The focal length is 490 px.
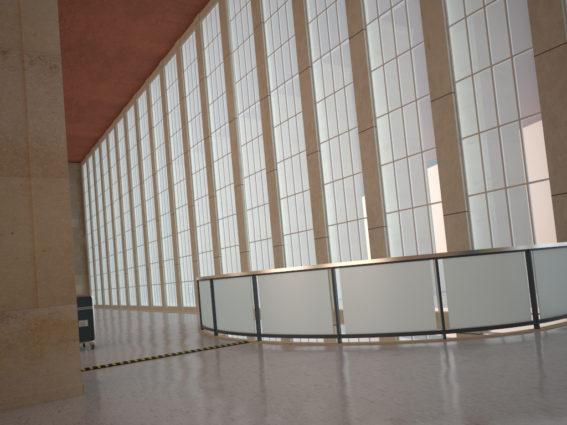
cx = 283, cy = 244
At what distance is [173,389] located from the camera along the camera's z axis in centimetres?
763

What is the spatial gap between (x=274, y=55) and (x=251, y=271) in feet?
45.2

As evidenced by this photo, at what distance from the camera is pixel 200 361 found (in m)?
10.0

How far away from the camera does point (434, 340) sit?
9920 mm

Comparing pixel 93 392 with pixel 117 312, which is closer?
pixel 93 392

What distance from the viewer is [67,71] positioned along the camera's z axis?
114ft

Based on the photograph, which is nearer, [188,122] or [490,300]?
[490,300]

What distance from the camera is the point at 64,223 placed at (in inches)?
313

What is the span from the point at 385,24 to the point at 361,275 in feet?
33.7

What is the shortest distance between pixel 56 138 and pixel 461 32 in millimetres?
11548

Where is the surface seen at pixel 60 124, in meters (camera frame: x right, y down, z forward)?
(-3.67, -1.98, 8.07)

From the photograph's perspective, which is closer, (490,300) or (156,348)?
(490,300)

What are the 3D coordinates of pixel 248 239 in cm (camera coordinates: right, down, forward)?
(-178, -24, 2516)

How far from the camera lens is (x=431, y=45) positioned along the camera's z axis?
48.6 ft

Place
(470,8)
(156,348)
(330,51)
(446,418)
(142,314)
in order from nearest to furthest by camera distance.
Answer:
(446,418) → (156,348) → (470,8) → (330,51) → (142,314)

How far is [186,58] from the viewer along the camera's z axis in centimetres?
3107

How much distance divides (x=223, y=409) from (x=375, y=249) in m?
11.9

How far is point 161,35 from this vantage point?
31015 millimetres

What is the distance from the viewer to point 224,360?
9.89m

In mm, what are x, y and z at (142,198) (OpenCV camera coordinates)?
(-11449, -3698, 39653)

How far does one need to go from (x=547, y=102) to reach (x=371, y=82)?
659 cm

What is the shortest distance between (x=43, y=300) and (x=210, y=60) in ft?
76.9

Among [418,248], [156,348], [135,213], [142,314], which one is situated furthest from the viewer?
[135,213]
